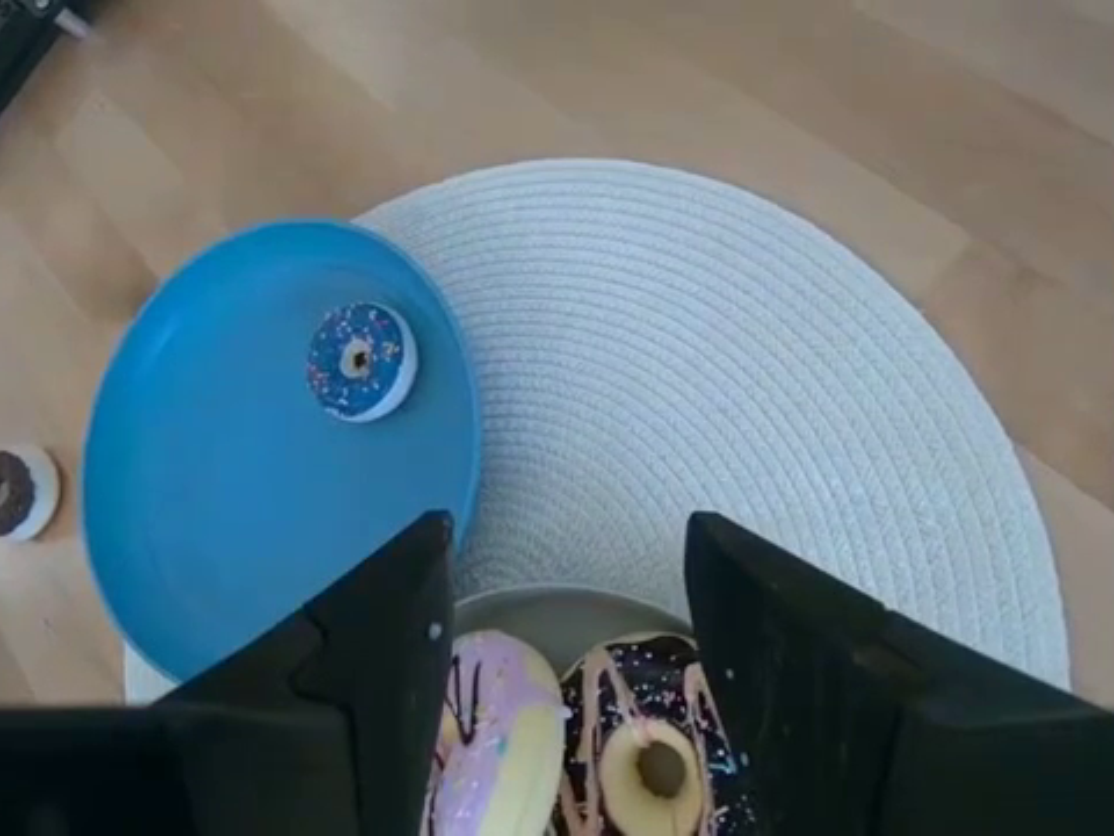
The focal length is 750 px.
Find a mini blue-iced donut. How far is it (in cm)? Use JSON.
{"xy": [358, 358], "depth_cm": 31.2}
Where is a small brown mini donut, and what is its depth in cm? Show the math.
Position in the image: (3, 493)
Edge pixels: (15, 449), (15, 542)
Span in pixels = 542 − 449 = 93 px
Physical span ≈ 4.9 cm
Distance = focal length × physical span / span in pixels = 750 × 4.9 / 93 = 39.5 cm
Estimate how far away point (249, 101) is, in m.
0.394
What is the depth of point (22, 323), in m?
0.430
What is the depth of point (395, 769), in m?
0.071
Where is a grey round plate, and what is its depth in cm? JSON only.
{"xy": [541, 609], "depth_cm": 27.6}
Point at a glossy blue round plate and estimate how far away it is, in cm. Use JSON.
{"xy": [219, 498], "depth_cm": 34.5}
